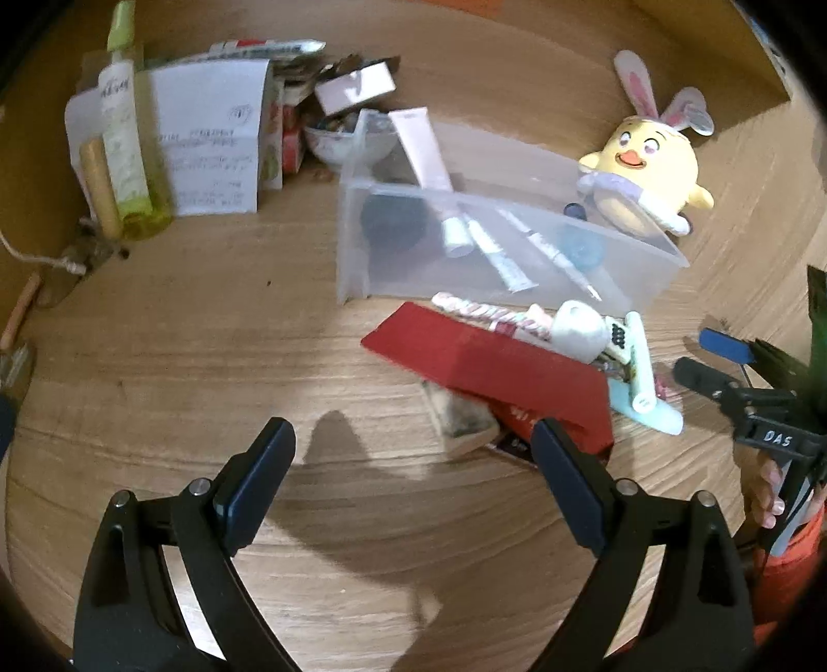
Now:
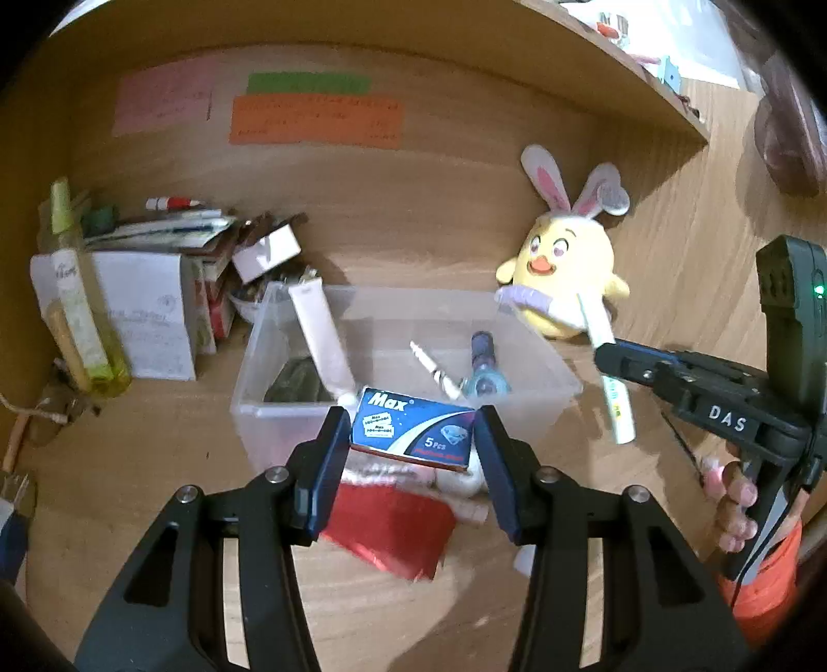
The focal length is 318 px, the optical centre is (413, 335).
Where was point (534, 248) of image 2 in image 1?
[623, 143]
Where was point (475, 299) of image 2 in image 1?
[573, 168]
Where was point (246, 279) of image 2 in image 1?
[329, 112]
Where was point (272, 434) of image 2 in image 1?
[382, 230]
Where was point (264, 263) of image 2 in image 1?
[353, 96]
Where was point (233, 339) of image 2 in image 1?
[303, 177]
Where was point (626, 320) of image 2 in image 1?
[700, 236]
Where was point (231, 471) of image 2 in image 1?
[300, 299]
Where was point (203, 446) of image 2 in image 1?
[263, 273]
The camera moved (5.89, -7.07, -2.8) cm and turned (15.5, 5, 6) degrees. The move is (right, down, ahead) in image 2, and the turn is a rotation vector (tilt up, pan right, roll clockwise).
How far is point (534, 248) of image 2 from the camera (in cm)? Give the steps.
Same point in image 1: (623, 143)
Lens distortion: too large to triangulate
Depth by eye ≈ 40.8 cm
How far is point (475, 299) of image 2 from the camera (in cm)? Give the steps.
Same point in image 1: (573, 168)
Lens distortion: too large to triangulate
Depth by eye ≈ 35.2 cm
